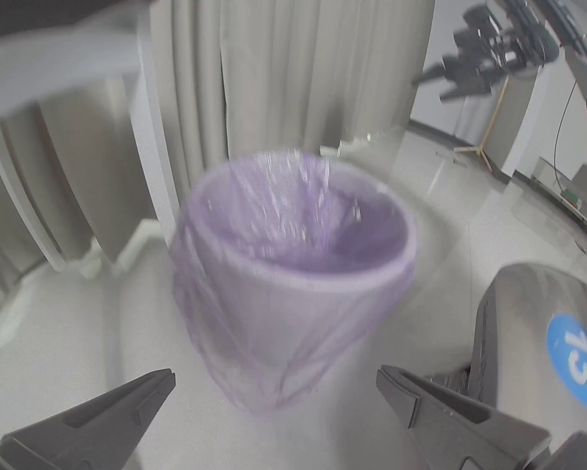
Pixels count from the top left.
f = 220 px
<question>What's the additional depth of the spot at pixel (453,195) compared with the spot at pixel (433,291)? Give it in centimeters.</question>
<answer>45.7 centimeters</answer>
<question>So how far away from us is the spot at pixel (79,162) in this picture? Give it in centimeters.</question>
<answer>26.7 centimeters</answer>
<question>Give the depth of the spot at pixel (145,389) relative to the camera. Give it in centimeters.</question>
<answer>5.9 centimeters</answer>
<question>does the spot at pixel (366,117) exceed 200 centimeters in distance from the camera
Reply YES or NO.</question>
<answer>NO</answer>
